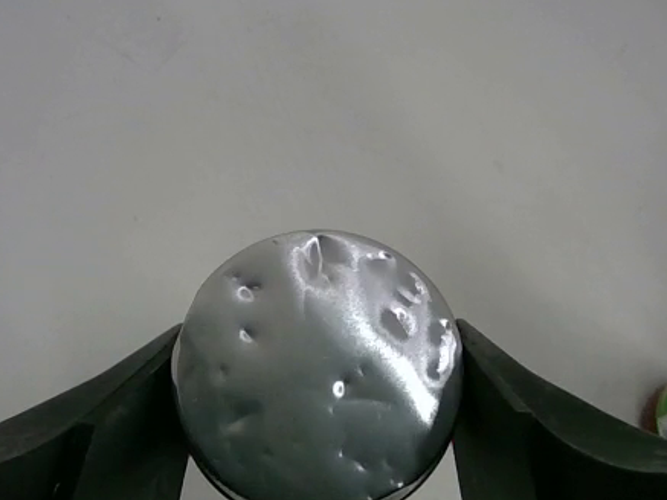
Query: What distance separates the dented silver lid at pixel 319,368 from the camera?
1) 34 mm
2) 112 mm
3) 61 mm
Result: 2
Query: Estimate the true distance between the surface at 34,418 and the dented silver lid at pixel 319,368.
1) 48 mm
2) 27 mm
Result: 1
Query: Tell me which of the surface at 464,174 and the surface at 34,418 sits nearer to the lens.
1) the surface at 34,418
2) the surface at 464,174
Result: 1
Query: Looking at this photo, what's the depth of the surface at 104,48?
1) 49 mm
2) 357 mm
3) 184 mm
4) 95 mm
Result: 2
